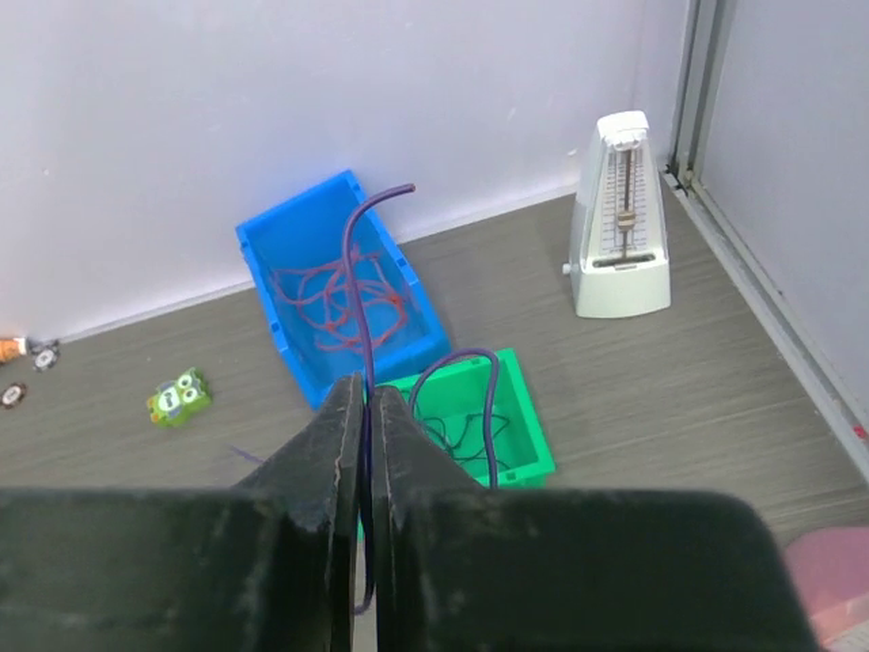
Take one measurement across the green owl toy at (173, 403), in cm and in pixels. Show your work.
True size ≈ 7.2 cm
Opposite edges: (150, 416), (205, 386)
Size in the image = √((205 - 150)² + (416 - 386)²) = 63 px
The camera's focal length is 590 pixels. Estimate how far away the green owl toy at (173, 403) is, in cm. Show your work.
Depth = focal length × true size / size in the image = 590 × 7.2 / 63 = 67.4 cm
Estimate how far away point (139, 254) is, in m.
0.747
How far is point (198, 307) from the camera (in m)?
0.790
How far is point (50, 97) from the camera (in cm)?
57.7
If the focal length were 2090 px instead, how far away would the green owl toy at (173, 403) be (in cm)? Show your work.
Depth = focal length × true size / size in the image = 2090 × 7.2 / 63 = 238.9 cm
